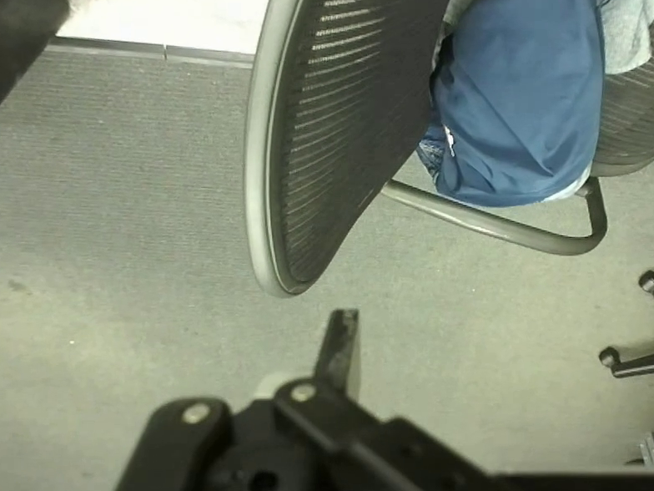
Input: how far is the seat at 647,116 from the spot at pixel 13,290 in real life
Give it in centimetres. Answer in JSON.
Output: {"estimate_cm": 188.8}
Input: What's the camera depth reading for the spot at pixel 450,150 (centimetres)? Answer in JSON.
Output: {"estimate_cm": 78.8}
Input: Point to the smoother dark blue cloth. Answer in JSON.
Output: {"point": [518, 142]}
